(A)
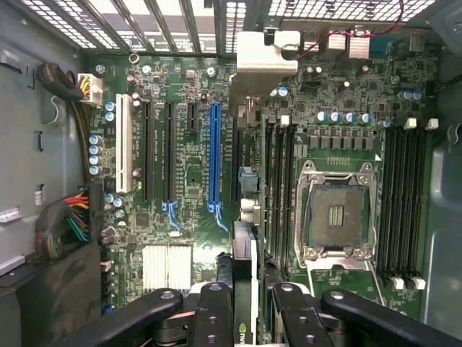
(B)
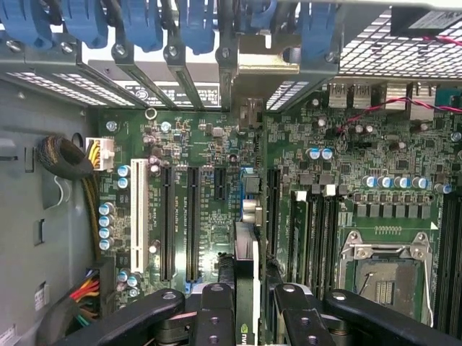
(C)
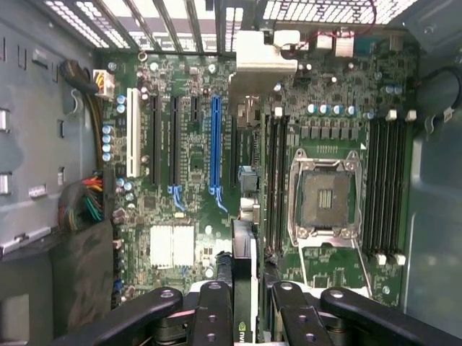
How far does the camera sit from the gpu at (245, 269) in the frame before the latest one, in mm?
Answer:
Seen from the camera, the gpu at (245, 269) in the frame before the latest one lies at a depth of 130 mm.
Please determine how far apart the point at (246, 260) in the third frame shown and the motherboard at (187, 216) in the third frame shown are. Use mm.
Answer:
Measured point to point, the point at (246, 260) in the third frame shown and the motherboard at (187, 216) in the third frame shown are 170 mm apart.
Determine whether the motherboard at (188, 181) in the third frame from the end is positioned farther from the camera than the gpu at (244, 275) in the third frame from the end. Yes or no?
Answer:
yes
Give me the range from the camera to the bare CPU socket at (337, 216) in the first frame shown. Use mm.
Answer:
From where the picture was taken, the bare CPU socket at (337, 216) in the first frame shown is about 269 mm away.
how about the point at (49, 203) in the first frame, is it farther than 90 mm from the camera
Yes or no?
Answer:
yes
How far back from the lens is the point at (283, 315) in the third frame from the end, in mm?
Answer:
From the lens, the point at (283, 315) in the third frame from the end is about 86 mm away.
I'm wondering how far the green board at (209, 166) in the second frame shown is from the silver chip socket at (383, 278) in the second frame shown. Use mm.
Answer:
distance from the silver chip socket at (383, 278) in the second frame shown to the green board at (209, 166) in the second frame shown is roughly 167 mm
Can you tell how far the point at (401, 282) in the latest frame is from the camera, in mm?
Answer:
The range from the camera to the point at (401, 282) in the latest frame is 306 mm.
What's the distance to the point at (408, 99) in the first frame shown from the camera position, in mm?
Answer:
The point at (408, 99) in the first frame shown sits 258 mm from the camera.
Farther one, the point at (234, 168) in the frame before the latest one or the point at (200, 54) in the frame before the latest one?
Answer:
Given the point at (234, 168) in the frame before the latest one and the point at (200, 54) in the frame before the latest one, the farther one from the lens is the point at (234, 168) in the frame before the latest one.
